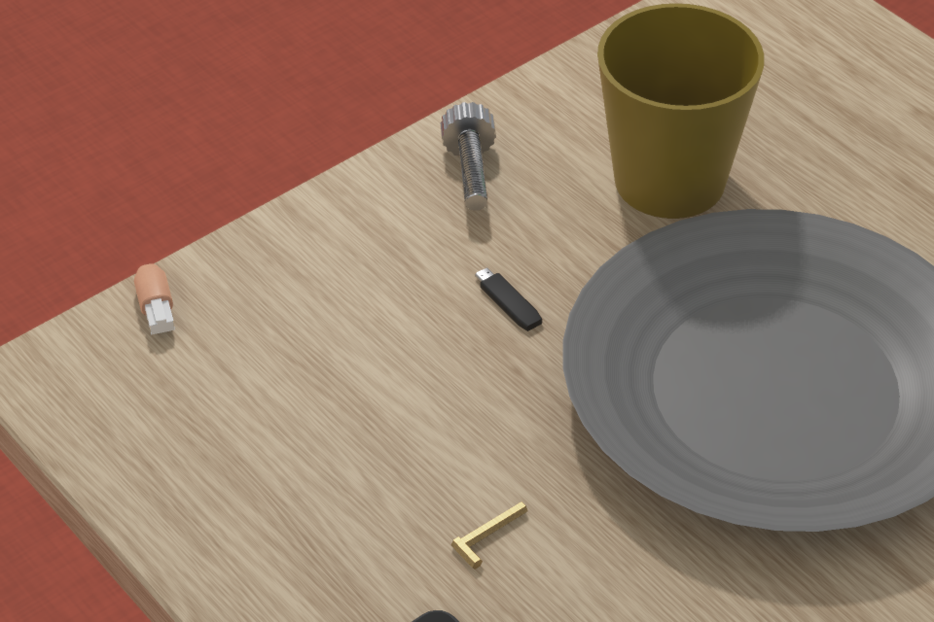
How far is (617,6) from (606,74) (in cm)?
140.7

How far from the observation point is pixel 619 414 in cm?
97.9

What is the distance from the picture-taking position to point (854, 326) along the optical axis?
1.030 metres

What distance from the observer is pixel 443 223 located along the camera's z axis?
42.82 inches

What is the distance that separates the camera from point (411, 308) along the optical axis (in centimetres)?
104.5

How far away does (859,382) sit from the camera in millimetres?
1005

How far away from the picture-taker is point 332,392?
1008mm

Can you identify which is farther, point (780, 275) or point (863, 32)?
point (863, 32)

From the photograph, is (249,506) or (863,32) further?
(863,32)

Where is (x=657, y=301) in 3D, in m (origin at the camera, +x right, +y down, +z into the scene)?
(0.093, -0.005, 1.034)

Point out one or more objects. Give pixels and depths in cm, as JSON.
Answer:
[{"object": "bolt", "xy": [470, 144], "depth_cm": 110.0}, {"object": "plug", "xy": [509, 299], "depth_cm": 104.2}]

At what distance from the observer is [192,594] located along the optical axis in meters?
0.926

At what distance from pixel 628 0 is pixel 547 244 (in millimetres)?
1398

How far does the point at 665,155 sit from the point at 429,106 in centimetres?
126.9

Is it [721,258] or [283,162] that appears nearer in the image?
[721,258]

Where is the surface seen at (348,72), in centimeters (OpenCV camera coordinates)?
(-13.1, -26.5, 234.2)

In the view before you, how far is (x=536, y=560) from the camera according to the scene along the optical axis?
0.938 metres

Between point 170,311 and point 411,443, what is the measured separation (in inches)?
5.55
